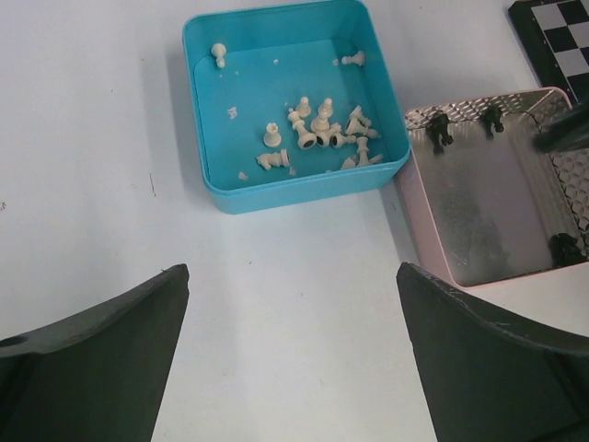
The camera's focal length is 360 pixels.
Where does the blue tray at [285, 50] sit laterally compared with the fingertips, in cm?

Left 1.0 cm.

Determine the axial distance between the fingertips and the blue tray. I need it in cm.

About 31.8 cm.

